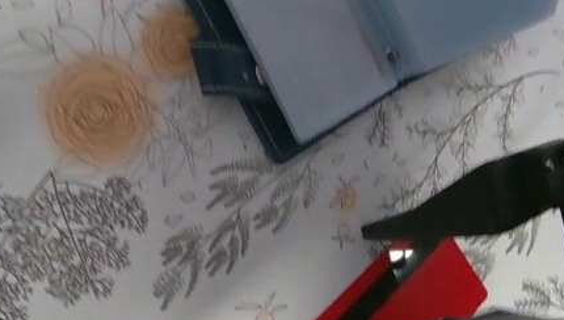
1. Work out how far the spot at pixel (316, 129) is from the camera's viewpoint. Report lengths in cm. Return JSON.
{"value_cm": 23.4}
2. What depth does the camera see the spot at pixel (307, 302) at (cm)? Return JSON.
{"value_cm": 23.8}
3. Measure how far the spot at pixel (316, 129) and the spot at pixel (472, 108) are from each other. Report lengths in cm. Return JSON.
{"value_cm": 9.8}
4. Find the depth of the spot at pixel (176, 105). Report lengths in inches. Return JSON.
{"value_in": 8.6}
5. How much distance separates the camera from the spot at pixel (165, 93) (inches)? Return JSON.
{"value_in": 8.5}
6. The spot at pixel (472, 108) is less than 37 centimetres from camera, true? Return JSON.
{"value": true}
